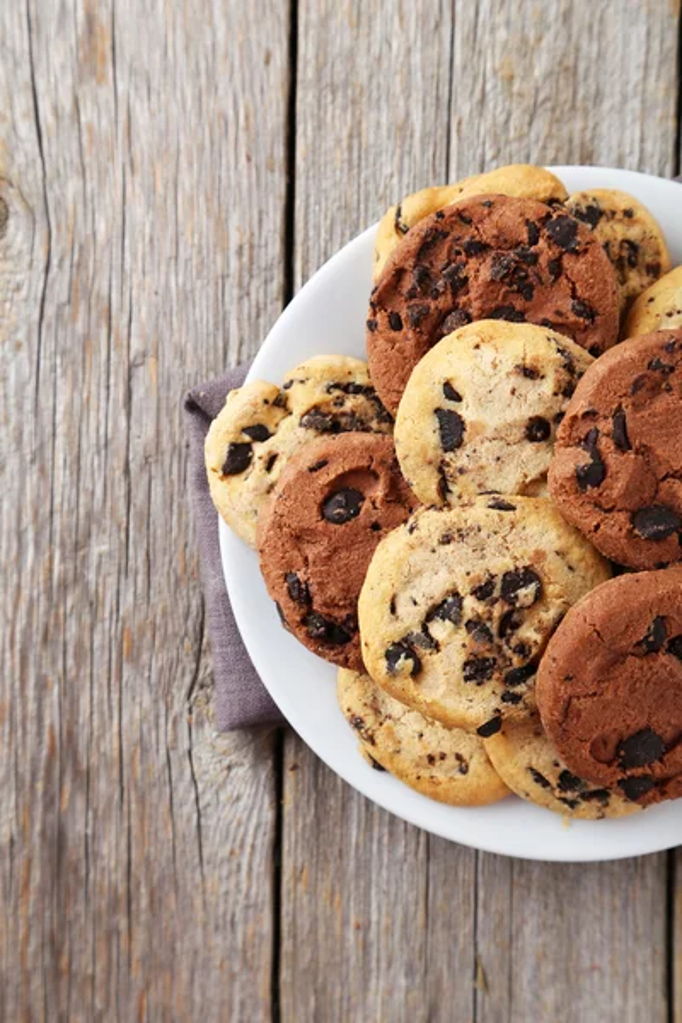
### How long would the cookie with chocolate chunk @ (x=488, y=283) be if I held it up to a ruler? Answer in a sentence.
My estimate is 6.6 centimetres.

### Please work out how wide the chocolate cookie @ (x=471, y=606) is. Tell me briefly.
About 6.4 centimetres across.

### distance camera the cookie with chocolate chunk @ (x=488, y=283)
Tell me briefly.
40.4 centimetres.

